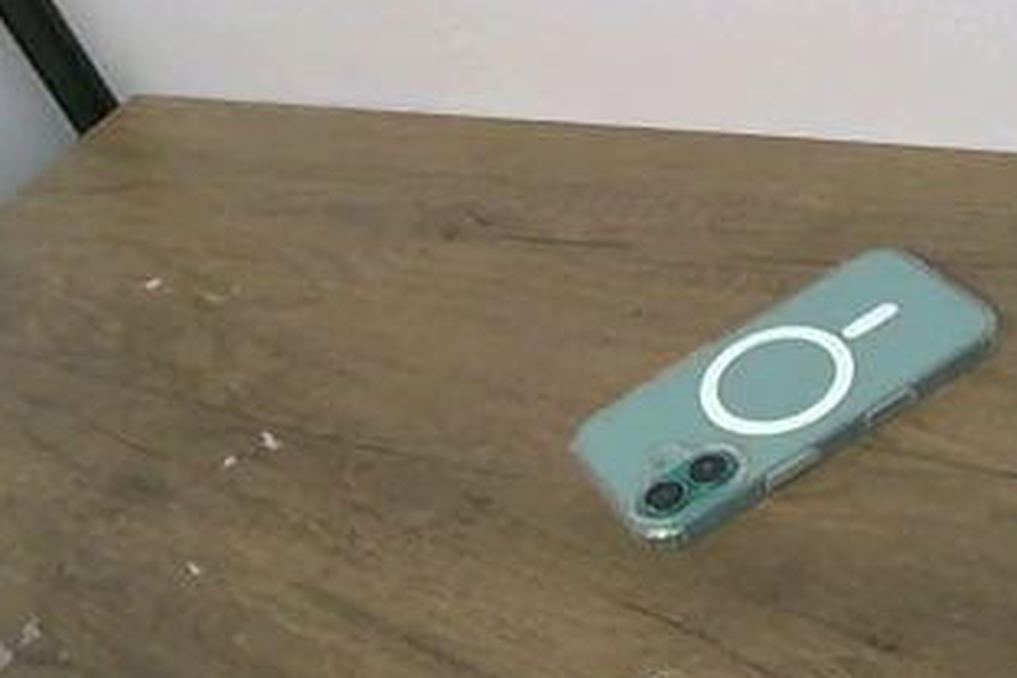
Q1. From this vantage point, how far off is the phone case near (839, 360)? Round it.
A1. approximately 18 inches

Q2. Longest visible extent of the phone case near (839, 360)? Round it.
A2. approximately 6 inches

